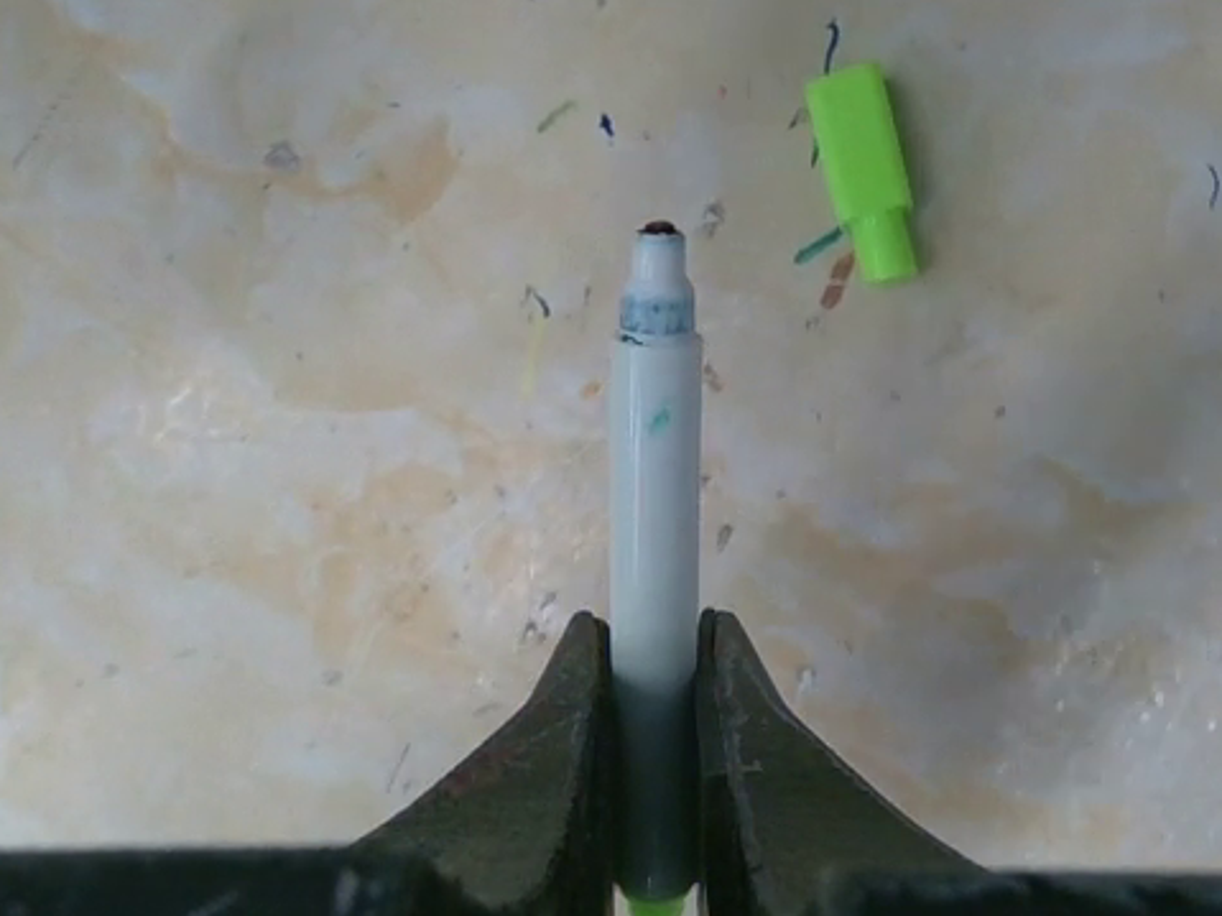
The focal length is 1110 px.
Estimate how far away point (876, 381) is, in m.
0.19
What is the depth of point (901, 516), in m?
0.20
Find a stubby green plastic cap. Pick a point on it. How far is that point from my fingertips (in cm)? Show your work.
Where the fingertips would meet: pixel (667, 637), depth ≈ 14.9 cm
Stubby green plastic cap: pixel (861, 172), depth ≈ 18.0 cm
Ahead = object depth - fingertip depth = 18.0 - 14.9 = 3.1 cm
Right of the fingertips ≈ 3.1 cm
Down from the fingertips ≈ -7.1 cm
Total distance = √(ahead² + right² + down²) = √(3.1² + 3.1² + (-7.1)²) = 8.3 cm
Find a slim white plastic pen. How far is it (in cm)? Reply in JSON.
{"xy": [654, 465], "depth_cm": 10.8}
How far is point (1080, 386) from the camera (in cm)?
18.7
